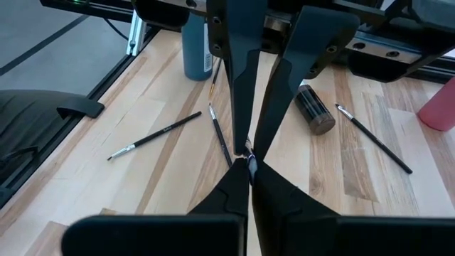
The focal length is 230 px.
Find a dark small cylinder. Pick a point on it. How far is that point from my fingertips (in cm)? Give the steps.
Where the fingertips would meet: pixel (250, 168), depth ≈ 10.9 cm
Dark small cylinder: pixel (312, 110), depth ≈ 32.9 cm
Forward = object depth - fingertip depth = 32.9 - 10.9 = 22.0 cm
Right of the fingertips ≈ 11.0 cm
Down from the fingertips ≈ -4.4 cm
Straight-line distance = sqrt(forward^2 + right^2 + down^2) = sqrt(22.0^2 + 11.0^2 + (-4.4)^2) = 25.0 cm
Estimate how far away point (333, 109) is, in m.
0.38
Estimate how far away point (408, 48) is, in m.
0.13
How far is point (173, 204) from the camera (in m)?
0.26
